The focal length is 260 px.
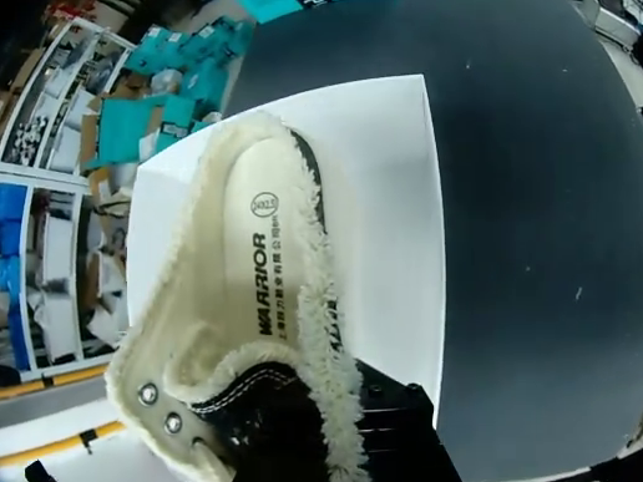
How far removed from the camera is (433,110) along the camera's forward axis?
26.3 cm

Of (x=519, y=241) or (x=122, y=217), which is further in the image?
(x=122, y=217)

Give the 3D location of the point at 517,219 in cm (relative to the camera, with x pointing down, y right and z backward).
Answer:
(-2.8, 20.0, -21.6)

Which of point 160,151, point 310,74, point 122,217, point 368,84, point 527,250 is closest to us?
point 368,84

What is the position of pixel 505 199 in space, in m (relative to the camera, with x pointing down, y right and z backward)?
(-0.048, 0.188, -0.223)

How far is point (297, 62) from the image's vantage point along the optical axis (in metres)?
0.350

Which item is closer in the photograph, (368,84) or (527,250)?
(368,84)

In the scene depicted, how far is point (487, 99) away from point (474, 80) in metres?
0.033

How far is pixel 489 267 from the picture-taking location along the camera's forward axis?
0.224 metres

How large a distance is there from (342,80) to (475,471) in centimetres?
54.3

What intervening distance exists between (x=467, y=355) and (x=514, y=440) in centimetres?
14.2

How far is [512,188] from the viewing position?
221mm

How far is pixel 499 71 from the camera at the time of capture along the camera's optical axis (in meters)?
0.231

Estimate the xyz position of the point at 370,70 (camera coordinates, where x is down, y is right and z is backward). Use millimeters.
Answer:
(-235, 60, -300)

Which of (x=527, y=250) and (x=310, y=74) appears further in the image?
(x=310, y=74)

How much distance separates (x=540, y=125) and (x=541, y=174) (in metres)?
0.069

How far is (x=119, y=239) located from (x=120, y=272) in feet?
1.469

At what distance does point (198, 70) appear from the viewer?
1344 mm

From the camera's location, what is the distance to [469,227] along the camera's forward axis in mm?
237

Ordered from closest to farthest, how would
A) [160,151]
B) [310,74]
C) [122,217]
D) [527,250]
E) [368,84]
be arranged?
1. [368,84]
2. [527,250]
3. [310,74]
4. [160,151]
5. [122,217]

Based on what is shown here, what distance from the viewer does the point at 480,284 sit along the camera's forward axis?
225mm

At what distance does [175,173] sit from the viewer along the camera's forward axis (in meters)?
0.264

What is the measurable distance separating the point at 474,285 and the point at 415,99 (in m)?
0.184
